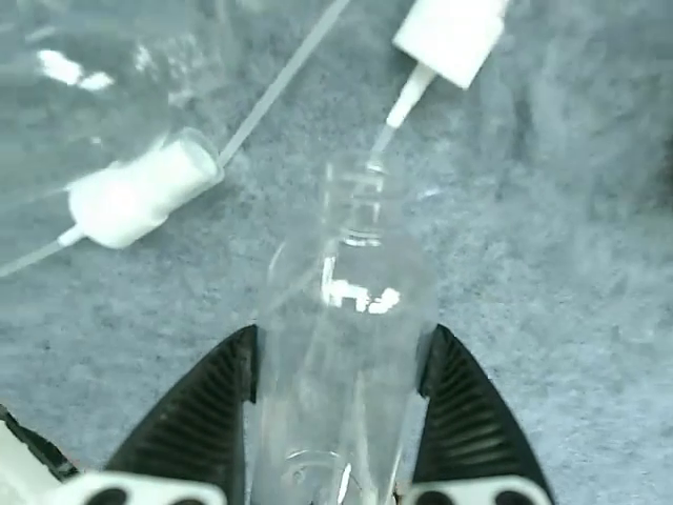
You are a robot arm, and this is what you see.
Find the depth of pixel x=650, y=213. ~6.2in
If you stretched a string from pixel x=573, y=127 straight to pixel x=62, y=298, how long would it be? ~7.2in
How much distance separates the camera from pixel x=571, y=238? ~6.4in
How far does the camera sit from pixel x=31, y=309? ~7.0in
which one is more distant pixel x=544, y=181 or pixel x=62, y=298 pixel x=62, y=298
How long would a straight line from pixel x=650, y=213 to pixel x=571, y=238 be? ~1.0in
How distant is pixel x=31, y=309 from pixel x=544, y=181? ~7.4in
i need the depth for pixel x=561, y=264 ~6.6in
